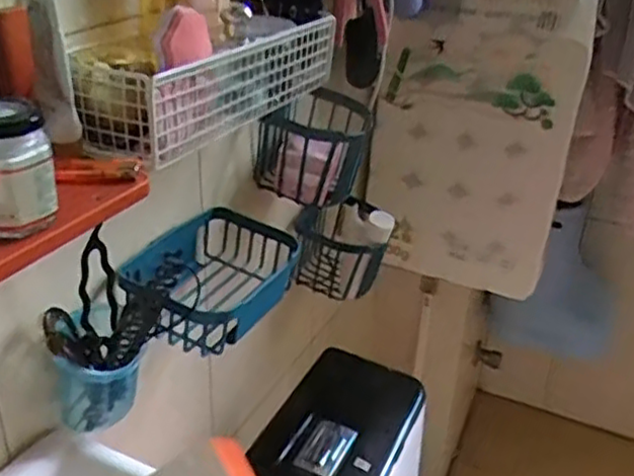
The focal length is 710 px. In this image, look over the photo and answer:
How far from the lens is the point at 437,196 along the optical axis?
3.827ft

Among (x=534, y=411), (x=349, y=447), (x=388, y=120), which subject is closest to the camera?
(x=349, y=447)

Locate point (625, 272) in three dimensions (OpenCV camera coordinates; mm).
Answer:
(645, 73, 1497)

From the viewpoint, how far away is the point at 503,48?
102.3 cm

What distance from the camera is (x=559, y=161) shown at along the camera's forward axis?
3.527ft

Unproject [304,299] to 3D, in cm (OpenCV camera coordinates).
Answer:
(-2.2, 10.5, 121.6)

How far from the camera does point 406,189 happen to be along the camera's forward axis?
1.178 meters

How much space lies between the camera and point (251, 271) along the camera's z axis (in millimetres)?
799

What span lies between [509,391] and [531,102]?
0.980 metres

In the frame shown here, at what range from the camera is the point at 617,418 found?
5.711ft

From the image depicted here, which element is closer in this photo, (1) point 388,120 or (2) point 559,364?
(1) point 388,120

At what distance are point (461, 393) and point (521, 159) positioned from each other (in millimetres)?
824

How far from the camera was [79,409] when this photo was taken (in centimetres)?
60.8

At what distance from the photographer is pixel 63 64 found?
463mm

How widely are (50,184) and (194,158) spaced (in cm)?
33.7

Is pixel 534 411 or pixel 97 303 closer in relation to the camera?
pixel 97 303

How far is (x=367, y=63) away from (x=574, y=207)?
551 millimetres

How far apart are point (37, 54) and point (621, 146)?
95.8 cm

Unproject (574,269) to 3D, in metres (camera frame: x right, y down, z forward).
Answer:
(0.536, 0.066, 1.487)

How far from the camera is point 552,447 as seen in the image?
1.720 meters

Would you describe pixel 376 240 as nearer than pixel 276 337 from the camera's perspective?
Yes

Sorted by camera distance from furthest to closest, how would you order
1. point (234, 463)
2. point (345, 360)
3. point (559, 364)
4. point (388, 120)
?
point (559, 364), point (388, 120), point (345, 360), point (234, 463)

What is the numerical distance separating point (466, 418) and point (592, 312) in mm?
430
